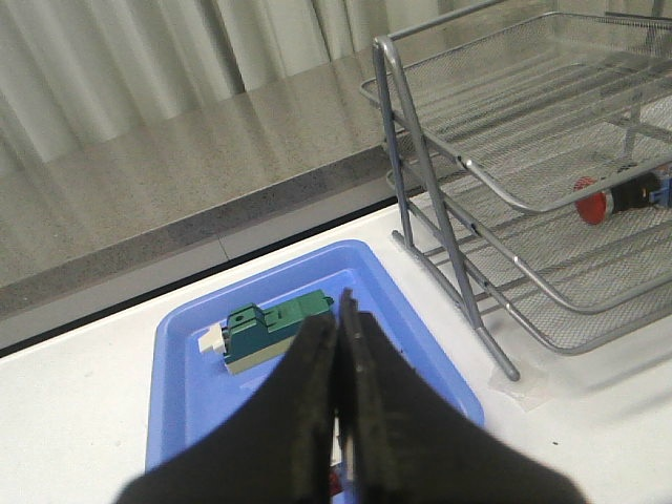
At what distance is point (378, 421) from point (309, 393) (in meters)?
0.015

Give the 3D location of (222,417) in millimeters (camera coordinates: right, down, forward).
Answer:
(-107, 176, 482)

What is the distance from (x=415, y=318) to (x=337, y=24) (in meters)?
0.941

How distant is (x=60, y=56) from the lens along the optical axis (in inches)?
44.05

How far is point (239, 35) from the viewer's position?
1188mm

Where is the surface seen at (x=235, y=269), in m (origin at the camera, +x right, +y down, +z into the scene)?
(-0.140, 0.056, 0.715)

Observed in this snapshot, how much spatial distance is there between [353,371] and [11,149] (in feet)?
4.442

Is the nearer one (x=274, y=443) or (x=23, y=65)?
(x=274, y=443)

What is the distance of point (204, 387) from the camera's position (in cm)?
52.2

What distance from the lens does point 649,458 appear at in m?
0.341

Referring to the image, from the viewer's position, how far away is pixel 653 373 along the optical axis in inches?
15.40

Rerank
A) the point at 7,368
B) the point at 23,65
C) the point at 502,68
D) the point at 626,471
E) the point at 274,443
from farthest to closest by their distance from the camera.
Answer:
the point at 23,65 > the point at 7,368 > the point at 502,68 > the point at 626,471 > the point at 274,443

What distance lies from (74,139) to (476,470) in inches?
53.16

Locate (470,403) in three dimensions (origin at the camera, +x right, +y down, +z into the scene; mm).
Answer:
(99, 129, 383)

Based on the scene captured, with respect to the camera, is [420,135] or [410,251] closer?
[420,135]

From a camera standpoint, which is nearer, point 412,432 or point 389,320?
point 412,432

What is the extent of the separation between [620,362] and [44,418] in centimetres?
56.6

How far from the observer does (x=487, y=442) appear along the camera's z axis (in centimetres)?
6.8

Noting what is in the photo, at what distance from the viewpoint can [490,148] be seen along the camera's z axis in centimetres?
46.3

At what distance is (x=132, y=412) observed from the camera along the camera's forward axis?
527 millimetres

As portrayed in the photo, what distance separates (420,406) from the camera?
76 mm

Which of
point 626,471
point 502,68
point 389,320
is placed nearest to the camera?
point 626,471

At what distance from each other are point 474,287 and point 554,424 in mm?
167
